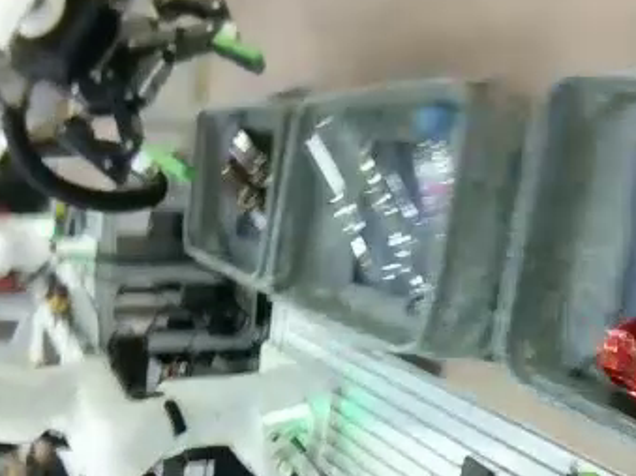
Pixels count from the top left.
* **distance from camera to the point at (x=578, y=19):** 51.9 cm
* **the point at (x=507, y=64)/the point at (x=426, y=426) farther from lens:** The point at (x=426, y=426)
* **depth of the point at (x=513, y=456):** 73.0 cm
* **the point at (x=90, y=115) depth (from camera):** 48.3 cm
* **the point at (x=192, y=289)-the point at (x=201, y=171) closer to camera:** The point at (x=201, y=171)
